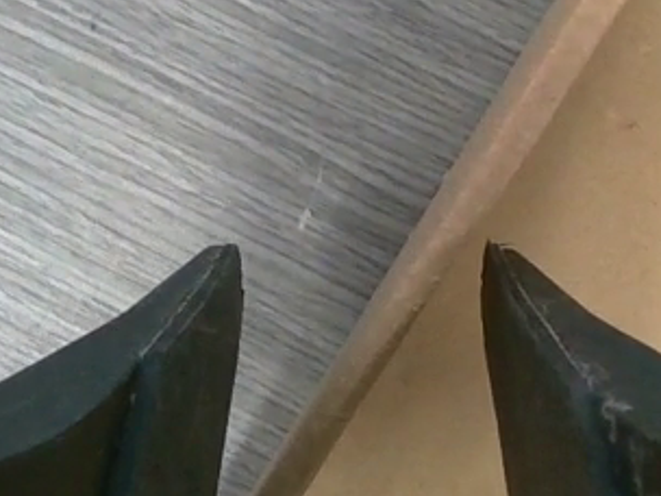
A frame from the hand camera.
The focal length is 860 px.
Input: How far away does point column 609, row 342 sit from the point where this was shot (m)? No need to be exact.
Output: around 0.10 m
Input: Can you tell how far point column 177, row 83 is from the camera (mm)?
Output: around 184 mm
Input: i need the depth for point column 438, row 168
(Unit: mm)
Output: around 179 mm
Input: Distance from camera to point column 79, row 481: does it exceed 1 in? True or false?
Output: true
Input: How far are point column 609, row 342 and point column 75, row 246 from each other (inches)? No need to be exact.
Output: around 5 in
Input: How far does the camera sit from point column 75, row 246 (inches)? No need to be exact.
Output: around 8 in
